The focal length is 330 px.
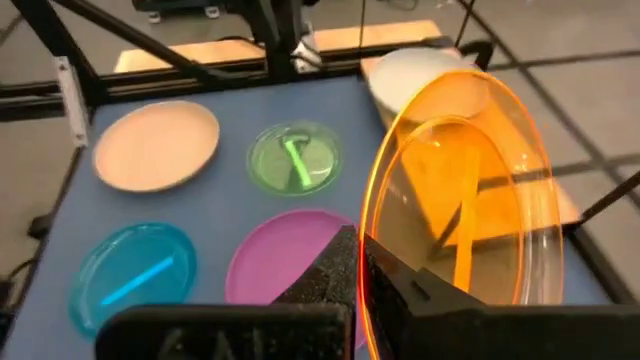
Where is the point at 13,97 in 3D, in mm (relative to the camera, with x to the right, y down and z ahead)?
(-594, -163, 620)

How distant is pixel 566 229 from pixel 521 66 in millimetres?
1999

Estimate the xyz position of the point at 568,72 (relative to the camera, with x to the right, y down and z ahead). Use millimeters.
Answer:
(1526, -675, 1976)

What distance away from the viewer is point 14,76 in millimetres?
2059

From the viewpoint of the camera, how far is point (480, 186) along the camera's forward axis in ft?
0.486

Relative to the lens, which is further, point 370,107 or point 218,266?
point 370,107

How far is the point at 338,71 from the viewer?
0.654 meters

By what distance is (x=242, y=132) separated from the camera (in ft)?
1.873

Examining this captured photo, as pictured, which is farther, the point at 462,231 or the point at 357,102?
the point at 357,102

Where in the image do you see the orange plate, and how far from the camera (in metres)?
[465, 190], 0.143 metres

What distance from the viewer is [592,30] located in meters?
2.239

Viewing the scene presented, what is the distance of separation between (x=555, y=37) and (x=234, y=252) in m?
2.695

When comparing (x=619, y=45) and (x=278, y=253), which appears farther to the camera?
(x=619, y=45)

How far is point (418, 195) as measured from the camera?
0.130 metres

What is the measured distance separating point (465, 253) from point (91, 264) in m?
0.468

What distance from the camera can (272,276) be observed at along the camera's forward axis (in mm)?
412

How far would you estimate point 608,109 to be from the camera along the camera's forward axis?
69.99 inches

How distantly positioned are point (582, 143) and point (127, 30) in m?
1.987
